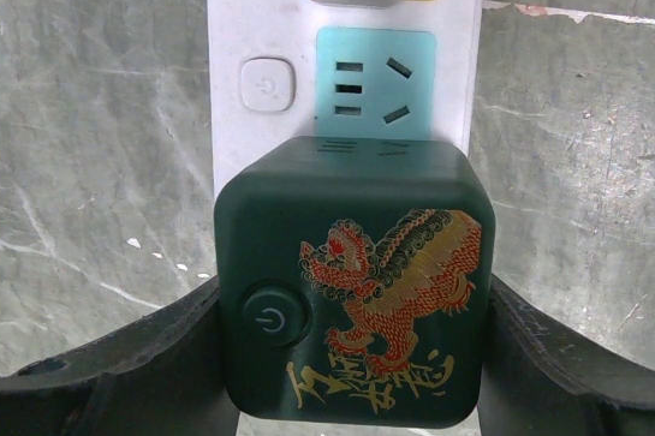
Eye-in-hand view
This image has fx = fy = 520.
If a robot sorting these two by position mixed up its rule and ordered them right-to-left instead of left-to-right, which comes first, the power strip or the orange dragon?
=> the orange dragon
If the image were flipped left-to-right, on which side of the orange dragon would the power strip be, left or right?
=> right
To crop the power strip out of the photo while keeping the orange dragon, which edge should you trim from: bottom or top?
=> top
